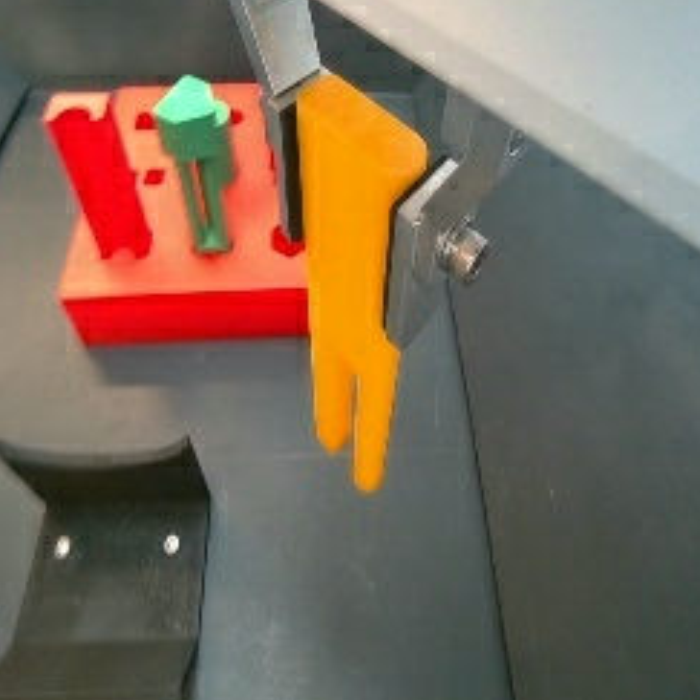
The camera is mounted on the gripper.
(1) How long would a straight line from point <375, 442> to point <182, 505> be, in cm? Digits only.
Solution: 19.9
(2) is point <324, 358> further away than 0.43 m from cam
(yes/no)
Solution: no
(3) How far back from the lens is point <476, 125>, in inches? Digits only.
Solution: 3.9
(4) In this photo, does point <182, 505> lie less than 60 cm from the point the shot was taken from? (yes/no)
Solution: yes
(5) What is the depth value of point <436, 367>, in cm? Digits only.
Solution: 40.6
